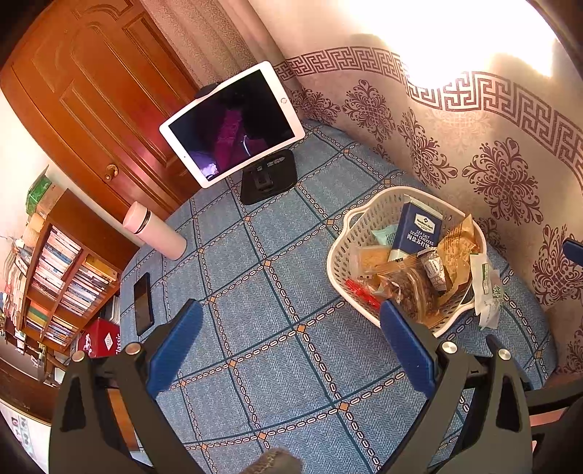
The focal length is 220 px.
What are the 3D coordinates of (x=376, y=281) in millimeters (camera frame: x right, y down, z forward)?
(95, 46, 229)

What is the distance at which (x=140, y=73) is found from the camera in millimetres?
562

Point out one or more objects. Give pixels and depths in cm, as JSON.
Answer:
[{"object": "tablecloth", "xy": [262, 284], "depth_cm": 36.1}, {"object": "tablet", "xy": [233, 123], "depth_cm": 36.0}, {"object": "pink bottle", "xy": [153, 231], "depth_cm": 42.0}]

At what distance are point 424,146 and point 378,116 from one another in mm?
170

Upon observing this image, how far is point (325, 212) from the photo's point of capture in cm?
38.5

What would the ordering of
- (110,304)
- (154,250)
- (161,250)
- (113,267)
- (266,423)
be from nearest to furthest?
(266,423) < (161,250) < (154,250) < (113,267) < (110,304)

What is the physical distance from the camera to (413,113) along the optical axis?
0.719 feet

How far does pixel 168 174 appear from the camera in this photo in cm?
93.1

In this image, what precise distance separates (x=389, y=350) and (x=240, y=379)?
218 mm

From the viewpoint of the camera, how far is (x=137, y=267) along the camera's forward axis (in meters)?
0.56

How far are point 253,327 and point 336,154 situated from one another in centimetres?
37.4

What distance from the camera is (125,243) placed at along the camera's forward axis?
0.97 metres

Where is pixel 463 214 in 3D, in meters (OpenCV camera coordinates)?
(0.204, -0.029, 0.203)

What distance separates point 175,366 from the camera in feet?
0.24

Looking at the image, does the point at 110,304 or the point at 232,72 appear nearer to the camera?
the point at 232,72

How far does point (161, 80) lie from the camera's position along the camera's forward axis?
2.053 feet

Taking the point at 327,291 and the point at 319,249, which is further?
the point at 319,249

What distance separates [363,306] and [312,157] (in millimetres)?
360
